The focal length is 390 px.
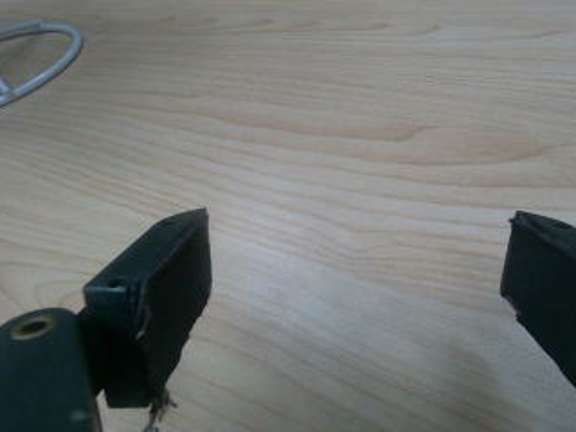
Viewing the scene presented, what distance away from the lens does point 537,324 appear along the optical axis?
81mm

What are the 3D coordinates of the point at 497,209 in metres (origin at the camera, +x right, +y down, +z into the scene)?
(0.078, -0.002, 0.140)

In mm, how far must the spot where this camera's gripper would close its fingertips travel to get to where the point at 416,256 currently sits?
37

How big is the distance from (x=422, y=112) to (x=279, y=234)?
0.094m

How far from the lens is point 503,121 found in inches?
6.64

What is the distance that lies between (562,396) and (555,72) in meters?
0.158

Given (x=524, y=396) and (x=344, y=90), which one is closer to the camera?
(x=524, y=396)

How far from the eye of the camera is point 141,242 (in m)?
0.080

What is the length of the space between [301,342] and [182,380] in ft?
0.127

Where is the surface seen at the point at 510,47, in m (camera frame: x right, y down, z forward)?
(0.122, -0.092, 0.204)

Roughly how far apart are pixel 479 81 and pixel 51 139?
0.238m

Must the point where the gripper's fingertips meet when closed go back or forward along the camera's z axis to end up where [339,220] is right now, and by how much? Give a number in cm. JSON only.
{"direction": "forward", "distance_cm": 4.1}

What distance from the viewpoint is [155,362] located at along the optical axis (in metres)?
0.070

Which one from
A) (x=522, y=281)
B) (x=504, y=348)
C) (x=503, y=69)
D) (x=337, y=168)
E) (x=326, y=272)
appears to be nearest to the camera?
(x=522, y=281)

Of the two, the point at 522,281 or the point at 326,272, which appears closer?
the point at 522,281

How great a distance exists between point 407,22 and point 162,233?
0.751 ft

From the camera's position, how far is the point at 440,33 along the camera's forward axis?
228 millimetres

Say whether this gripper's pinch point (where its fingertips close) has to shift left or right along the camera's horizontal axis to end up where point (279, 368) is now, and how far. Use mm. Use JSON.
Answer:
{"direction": "left", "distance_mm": 20}

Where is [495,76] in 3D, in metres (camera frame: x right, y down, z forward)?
(0.106, -0.071, 0.191)

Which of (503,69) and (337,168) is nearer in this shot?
(337,168)

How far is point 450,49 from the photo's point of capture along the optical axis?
0.703ft

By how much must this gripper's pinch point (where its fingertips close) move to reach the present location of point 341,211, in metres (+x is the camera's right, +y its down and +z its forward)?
(0.004, -0.008, 0.044)

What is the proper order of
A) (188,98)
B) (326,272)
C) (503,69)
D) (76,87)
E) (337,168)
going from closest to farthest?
(326,272), (337,168), (503,69), (188,98), (76,87)

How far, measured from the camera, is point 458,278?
0.126m

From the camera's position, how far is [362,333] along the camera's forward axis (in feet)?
0.398

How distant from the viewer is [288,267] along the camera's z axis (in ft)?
0.471

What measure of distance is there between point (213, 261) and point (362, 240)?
2.26 inches
